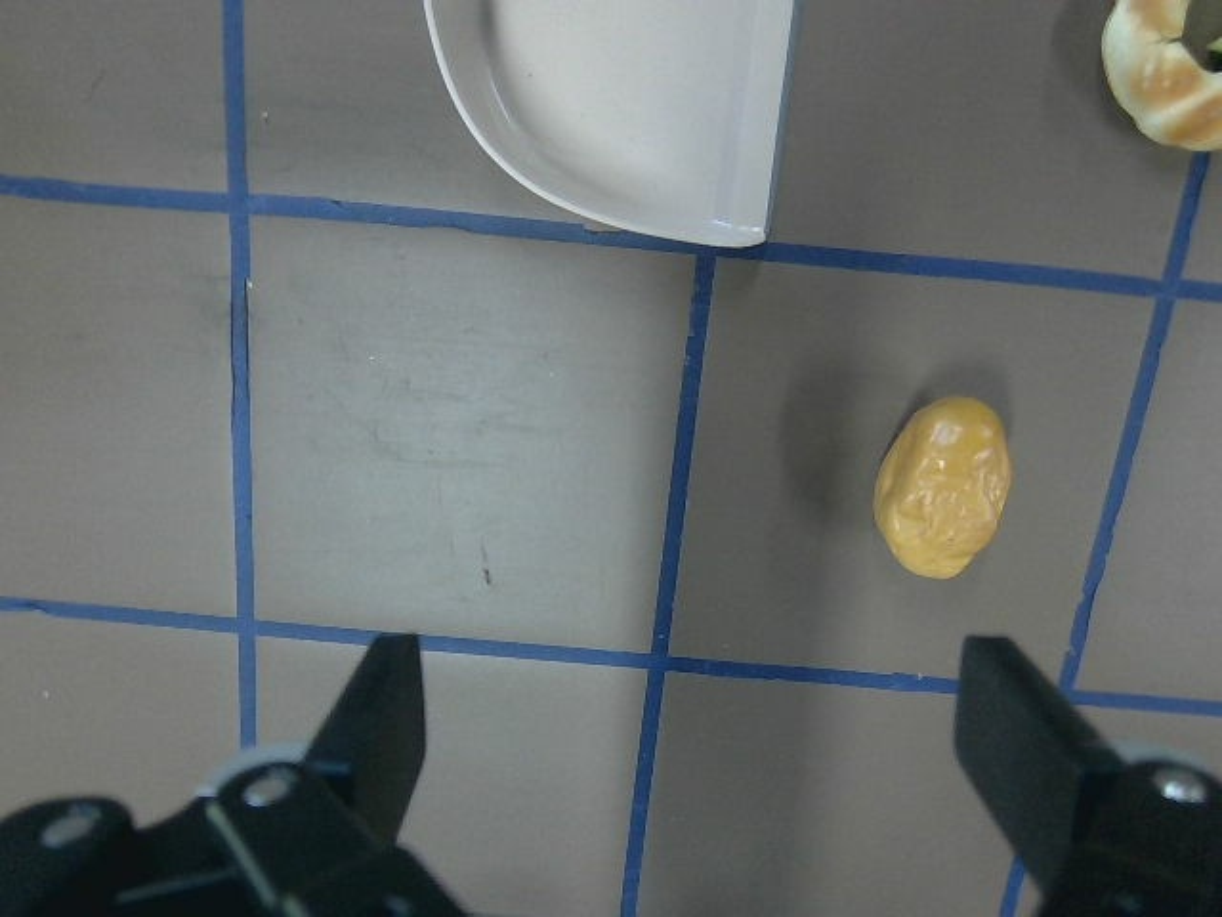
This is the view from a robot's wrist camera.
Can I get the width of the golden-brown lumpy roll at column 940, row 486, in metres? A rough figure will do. approximately 0.06 metres
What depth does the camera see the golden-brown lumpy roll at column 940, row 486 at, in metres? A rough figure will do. approximately 0.44 metres
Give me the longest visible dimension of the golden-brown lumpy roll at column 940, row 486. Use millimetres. approximately 93 millimetres
